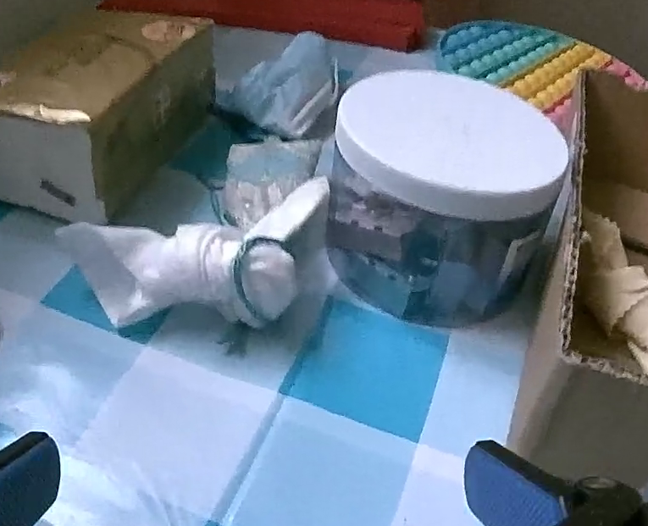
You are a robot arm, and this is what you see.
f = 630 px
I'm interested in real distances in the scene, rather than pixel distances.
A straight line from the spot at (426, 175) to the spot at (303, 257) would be 8.3 cm long.
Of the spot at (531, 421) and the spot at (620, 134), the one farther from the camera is the spot at (620, 134).
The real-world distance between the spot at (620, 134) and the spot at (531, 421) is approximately 21.5 cm.
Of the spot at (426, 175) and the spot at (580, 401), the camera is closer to the spot at (580, 401).
